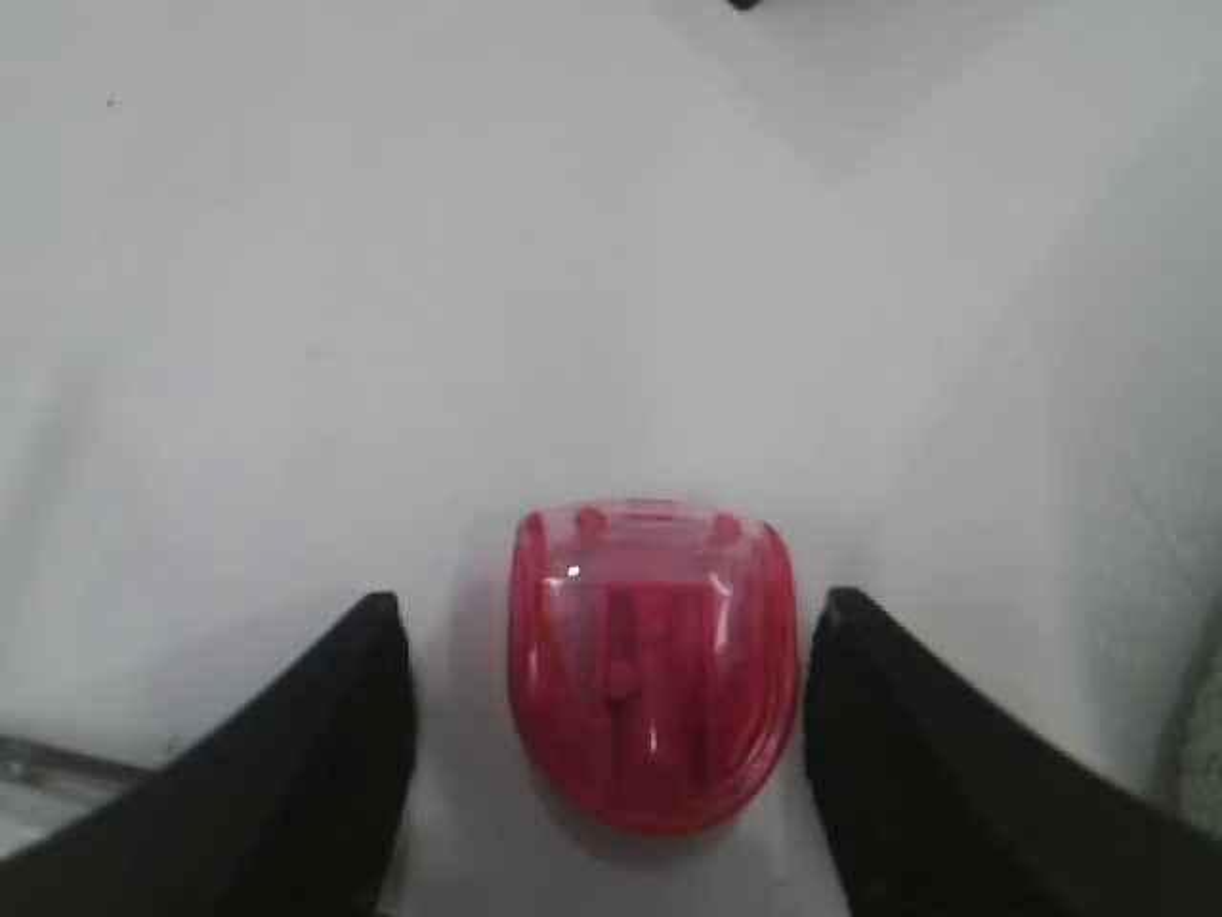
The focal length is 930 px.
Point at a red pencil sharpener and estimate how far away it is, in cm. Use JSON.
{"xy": [650, 669], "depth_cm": 11.8}
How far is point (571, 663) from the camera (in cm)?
11.7
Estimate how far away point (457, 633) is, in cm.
13.0
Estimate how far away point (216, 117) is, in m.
0.14
